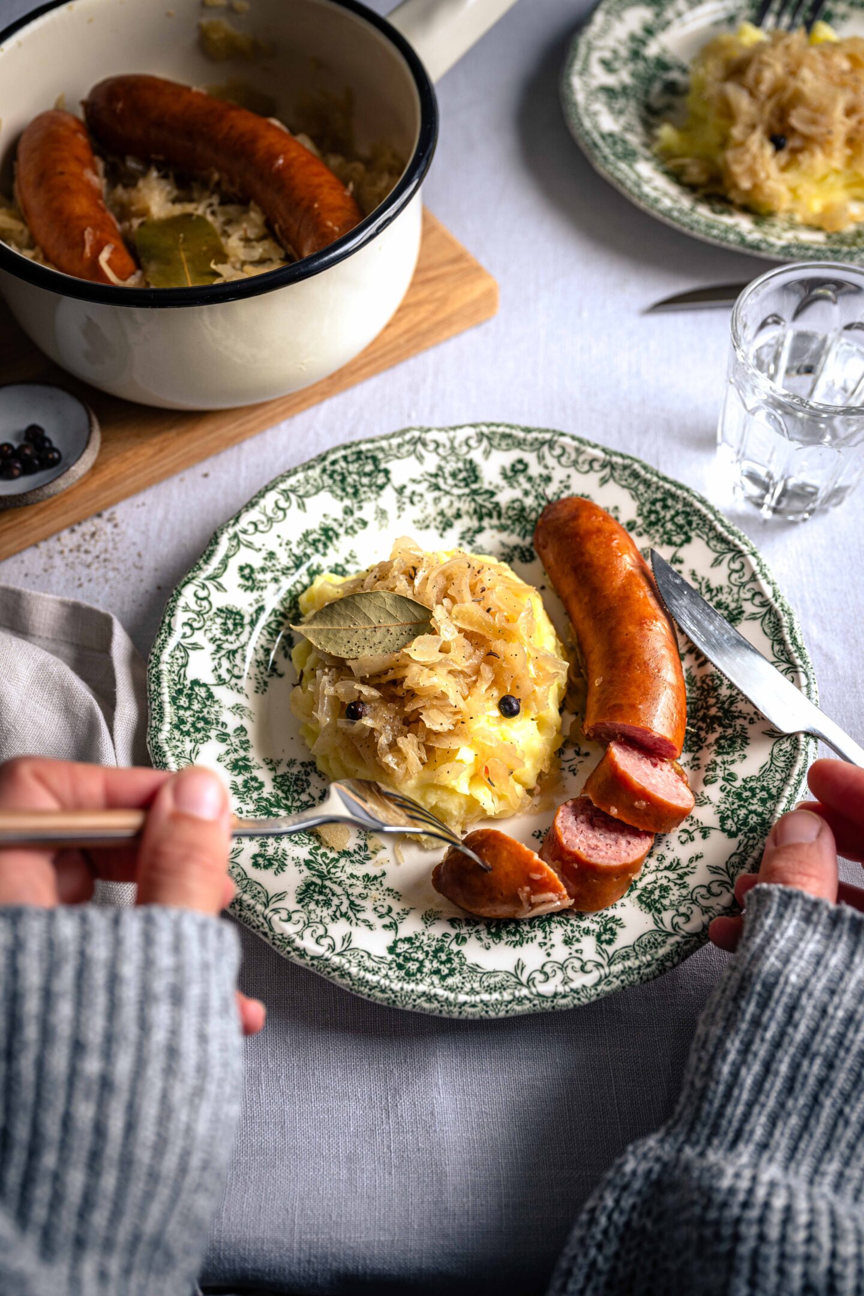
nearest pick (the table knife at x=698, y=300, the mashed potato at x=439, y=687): mashed potato
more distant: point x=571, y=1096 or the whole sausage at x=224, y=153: whole sausage at x=224, y=153
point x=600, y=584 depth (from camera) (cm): 53
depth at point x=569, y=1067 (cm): 46
